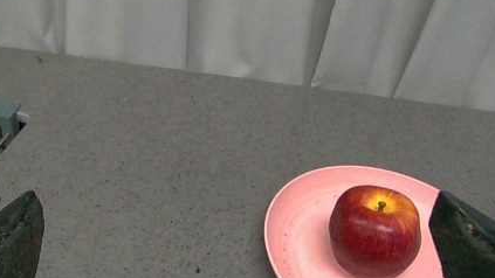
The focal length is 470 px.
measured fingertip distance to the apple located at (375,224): 328 millimetres.
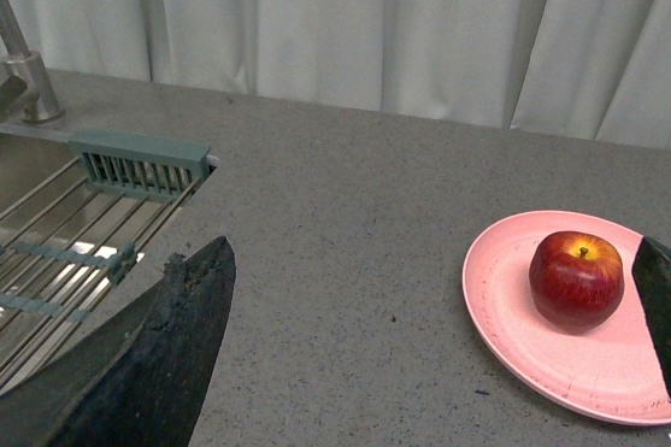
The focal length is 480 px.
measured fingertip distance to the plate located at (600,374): 366 millimetres.
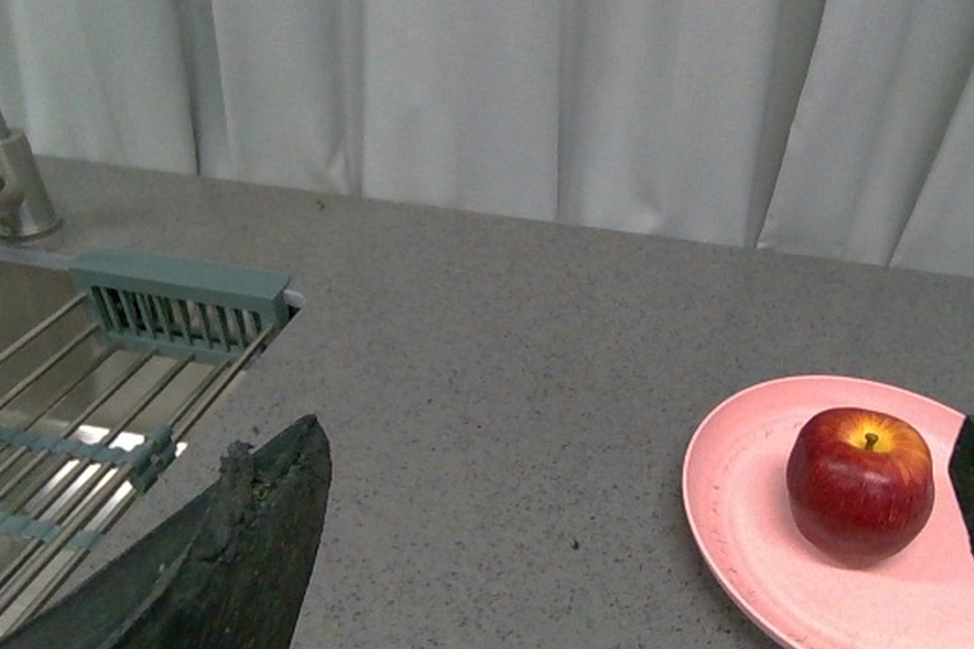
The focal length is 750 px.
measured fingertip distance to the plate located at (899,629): 367 millimetres.
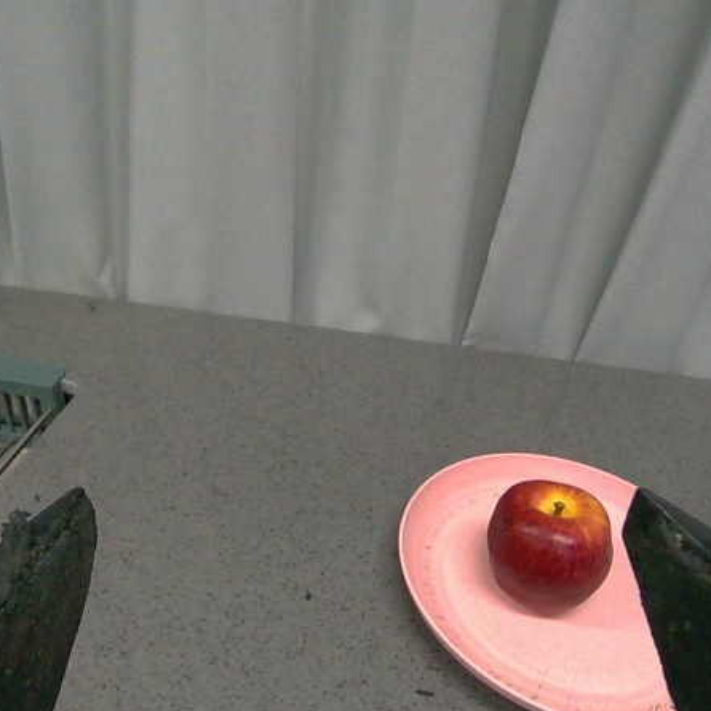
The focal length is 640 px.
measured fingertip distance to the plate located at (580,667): 368 millimetres.
